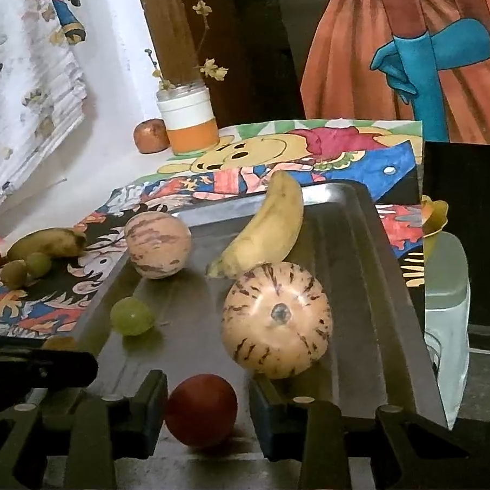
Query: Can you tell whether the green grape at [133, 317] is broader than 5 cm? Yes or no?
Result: no
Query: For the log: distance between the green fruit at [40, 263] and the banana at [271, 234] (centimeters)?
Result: 22.6 cm
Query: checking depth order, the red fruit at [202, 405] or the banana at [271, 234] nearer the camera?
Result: I'd say the red fruit.
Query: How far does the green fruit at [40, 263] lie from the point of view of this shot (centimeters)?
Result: That's 36.5 cm.
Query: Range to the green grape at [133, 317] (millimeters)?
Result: Its depth is about 249 mm.
